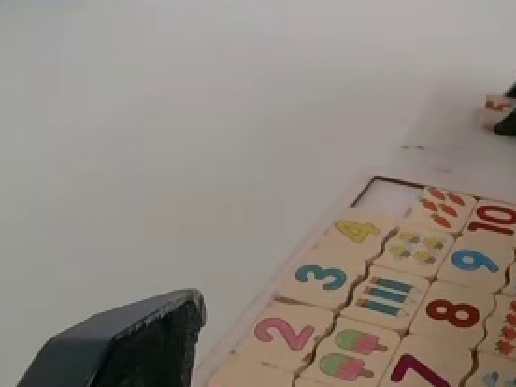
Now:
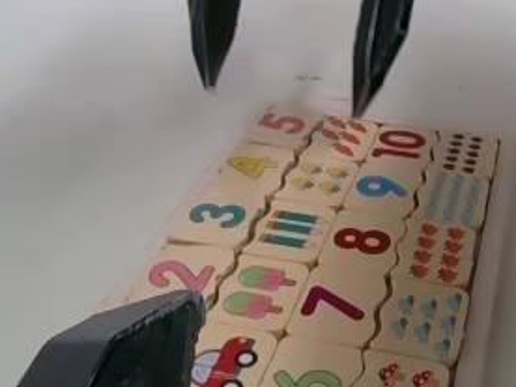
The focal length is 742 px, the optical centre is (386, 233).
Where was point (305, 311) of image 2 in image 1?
[394, 377]
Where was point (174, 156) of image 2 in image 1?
[284, 216]
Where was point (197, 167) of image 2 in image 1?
[304, 228]
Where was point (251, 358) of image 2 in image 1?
out of view
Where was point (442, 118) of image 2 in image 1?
out of view
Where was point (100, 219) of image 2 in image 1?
[213, 272]
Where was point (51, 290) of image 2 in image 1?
hidden
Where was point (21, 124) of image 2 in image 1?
[150, 176]
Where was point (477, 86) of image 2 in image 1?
out of view
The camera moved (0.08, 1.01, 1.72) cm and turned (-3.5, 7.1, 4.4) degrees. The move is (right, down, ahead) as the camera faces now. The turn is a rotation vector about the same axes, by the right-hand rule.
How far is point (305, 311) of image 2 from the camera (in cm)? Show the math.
Same point in image 1: (394, 377)
Lens distortion: small
With the camera's turn undone = (394, 377) rotated by (3.5, -7.1, -4.4) degrees = (311, 334)
Parallax in y = 334 − 311 = 23 px
Pixels from centre = 334 − 233 = 101 px
Depth = (focal length × move down − pixels from centre × move ahead) / parallax = (742 × 1.01 − 101 × 1.72) / 23 = (749.42 − 173.72) / 23 = 575.7 / 23 = 25.0 cm
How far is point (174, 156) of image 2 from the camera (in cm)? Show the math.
Same point in image 1: (284, 216)
Lens distortion: small
With the camera's turn undone = (284, 216) rotated by (3.5, -7.1, -4.4) degrees = (185, 181)
Parallax in y = 181 − 156 = 25 px
Pixels from centre = 181 − 233 = -52 px
Depth = (focal length × move down − pixels from centre × move ahead) / parallax = (742 × 1.01 − (-52) × 1.72) / 25 = (749.42 − (-89.44)) / 25 = 838.86 / 25 = 33.6 cm
